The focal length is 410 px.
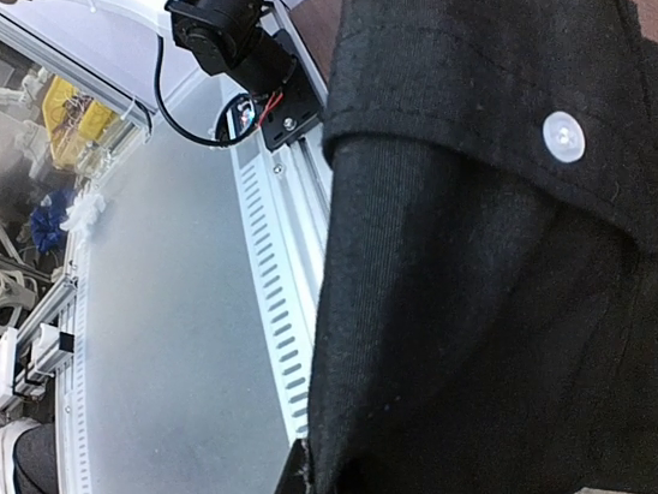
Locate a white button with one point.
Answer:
(563,137)

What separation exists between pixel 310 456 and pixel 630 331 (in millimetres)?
134

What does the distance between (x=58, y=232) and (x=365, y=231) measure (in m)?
1.137

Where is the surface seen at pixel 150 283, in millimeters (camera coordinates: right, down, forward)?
(-206, 42, 441)

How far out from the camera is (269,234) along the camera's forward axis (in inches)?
13.85

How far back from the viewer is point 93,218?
0.614 meters

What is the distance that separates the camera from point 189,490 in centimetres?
29.8

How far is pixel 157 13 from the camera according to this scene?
31.2 centimetres

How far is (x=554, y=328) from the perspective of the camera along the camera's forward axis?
0.446ft

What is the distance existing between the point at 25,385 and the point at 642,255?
0.848 m

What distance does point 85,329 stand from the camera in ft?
1.681

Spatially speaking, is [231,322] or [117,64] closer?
[231,322]

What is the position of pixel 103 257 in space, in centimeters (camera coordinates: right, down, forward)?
(-33.7, 1.7, 54.7)

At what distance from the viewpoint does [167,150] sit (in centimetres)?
54.1

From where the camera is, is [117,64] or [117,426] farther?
[117,64]

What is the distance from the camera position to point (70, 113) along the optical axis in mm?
750

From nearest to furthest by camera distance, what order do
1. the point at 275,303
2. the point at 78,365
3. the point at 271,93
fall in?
the point at 275,303 < the point at 271,93 < the point at 78,365

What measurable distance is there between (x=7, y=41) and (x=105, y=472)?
61.5 cm
